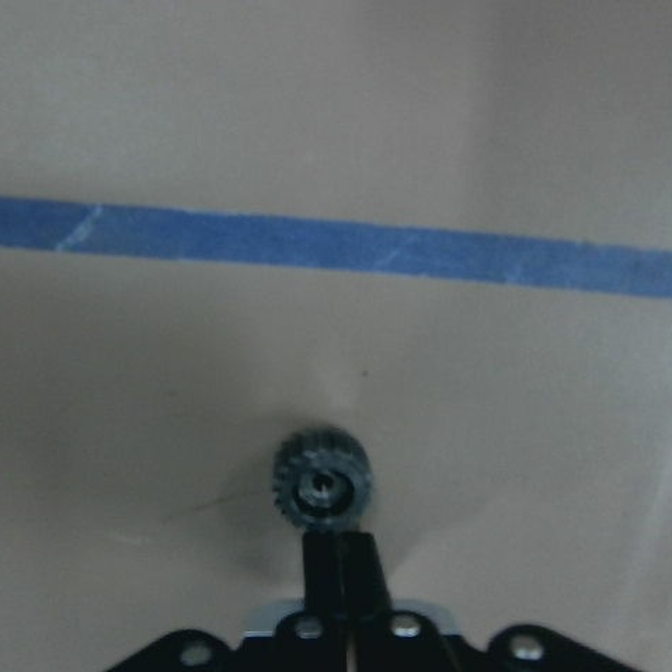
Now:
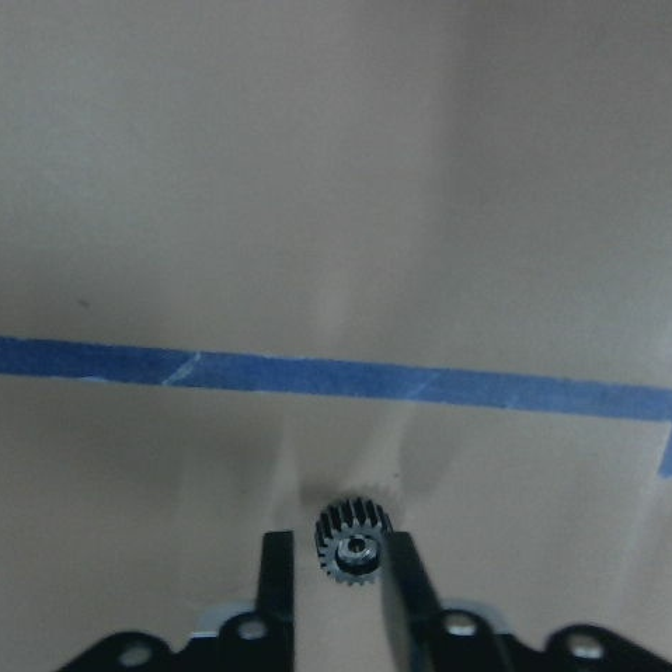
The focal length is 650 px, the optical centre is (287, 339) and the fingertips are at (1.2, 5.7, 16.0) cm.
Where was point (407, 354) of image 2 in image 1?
[374, 208]
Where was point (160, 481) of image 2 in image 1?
[66, 382]
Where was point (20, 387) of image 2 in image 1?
out of view
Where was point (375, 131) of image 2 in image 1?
out of view
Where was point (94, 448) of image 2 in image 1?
out of view
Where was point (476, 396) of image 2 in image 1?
[466, 266]
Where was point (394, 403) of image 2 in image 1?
[359, 276]
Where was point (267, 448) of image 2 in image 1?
[196, 339]
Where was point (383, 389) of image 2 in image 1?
[344, 257]
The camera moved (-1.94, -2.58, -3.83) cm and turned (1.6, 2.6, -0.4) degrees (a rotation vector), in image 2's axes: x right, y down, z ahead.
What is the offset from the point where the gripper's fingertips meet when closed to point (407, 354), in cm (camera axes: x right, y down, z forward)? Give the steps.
Match in image 1: (374, 208)
Lens distortion: small
Without the rotation = (374, 208) rotated by (-1.6, -2.6, 0.4) degrees = (345, 228)
Parallax in y = 228 − 354 = -126 px
Pixels from centre = 228 − 339 = -111 px
Depth = (focal length × move down − pixels from centre × move ahead) / parallax = (650 × (-2.58) − (-111) × (-3.83)) / (-126) = (-1677 − 425.13) / (-126) = -2102.13 / (-126) = 16.7 cm
Right of the camera = (x − centre x) × depth / focal length = (407 − 287) × 16.7 / 650 = 3.1 cm
Down from the camera = (y − centre y) × depth / focal length = (354 − 339) × 16.7 / 650 = 0.4 cm
Offset = (right, down, depth) − fingertips = (3.1, 0.4, 16.7) − (1.2, 5.7, 16.0) = (1.9, -5.3, 0.7) cm
Between the fingers? no
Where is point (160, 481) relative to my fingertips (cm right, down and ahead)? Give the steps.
Match in image 1: (66, 382)
Lens distortion: small
Without the rotation = (66, 382) rotated by (-1.6, -2.6, 0.4) degrees = (32, 399)
Parallax in x = 32 − 160 = -128 px
Pixels from centre = 32 − 287 = -255 px
Depth = (focal length × move right − pixels from centre × move ahead) / parallax = (650 × (-1.94) − (-255) × (-3.83)) / (-128) = (-1261 − 976.65) / (-128) = -2237.65 / (-128) = 17.5 cm
Right of the camera = (x − centre x) × depth / focal length = (160 − 287) × 17.5 / 650 = -3.4 cm
Down from the camera = (y − centre y) × depth / focal length = (481 − 339) × 17.5 / 650 = 3.8 cm
Offset = (right, down, depth) − fingertips = (-3.4, 3.8, 17.5) − (1.2, 5.7, 16.0) = (-4.6, -1.9, 1.5) cm
Between the fingers? no
